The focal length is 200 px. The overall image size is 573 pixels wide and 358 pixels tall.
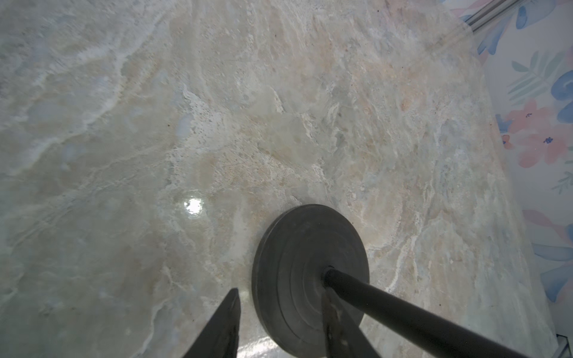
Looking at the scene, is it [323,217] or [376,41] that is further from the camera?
[376,41]

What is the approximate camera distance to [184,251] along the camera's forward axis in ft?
0.448

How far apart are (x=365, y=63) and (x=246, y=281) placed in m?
0.288

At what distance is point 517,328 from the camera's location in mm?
321

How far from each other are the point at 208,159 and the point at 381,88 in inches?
9.98

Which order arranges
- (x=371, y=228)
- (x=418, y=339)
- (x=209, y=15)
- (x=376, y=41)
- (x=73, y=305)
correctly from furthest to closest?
1. (x=376, y=41)
2. (x=371, y=228)
3. (x=209, y=15)
4. (x=73, y=305)
5. (x=418, y=339)

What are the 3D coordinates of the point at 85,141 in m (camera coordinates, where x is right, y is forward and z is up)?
(-0.122, 0.124, 0.024)

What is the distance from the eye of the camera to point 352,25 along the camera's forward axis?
27.8 centimetres

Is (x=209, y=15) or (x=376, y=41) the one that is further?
(x=376, y=41)

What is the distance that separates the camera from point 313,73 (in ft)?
0.738

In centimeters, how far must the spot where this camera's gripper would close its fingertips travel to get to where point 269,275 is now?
5.6

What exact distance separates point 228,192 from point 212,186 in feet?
0.041

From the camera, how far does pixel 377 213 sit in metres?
0.227

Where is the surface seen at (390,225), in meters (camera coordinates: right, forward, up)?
(0.125, 0.232, -0.048)

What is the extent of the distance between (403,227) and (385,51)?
246 mm

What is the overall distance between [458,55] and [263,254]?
1.902ft

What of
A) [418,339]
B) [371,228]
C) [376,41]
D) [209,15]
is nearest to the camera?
[418,339]

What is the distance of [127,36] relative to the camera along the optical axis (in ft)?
0.481

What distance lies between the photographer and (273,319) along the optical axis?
0.476 ft

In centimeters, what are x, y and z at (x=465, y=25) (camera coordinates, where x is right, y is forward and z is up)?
(45.7, 50.0, 36.5)

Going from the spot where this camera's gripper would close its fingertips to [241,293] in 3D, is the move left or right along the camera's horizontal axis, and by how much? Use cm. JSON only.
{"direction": "left", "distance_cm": 3.0}

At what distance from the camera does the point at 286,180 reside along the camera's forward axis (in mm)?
182

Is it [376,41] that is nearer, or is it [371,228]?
[371,228]

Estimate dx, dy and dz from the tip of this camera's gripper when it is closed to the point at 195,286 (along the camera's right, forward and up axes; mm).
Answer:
(-59, 40, -15)

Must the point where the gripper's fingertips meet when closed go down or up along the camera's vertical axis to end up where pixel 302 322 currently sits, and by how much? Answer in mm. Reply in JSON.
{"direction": "down", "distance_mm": 49}

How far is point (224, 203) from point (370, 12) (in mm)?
350

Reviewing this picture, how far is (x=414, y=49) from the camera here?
0.348m
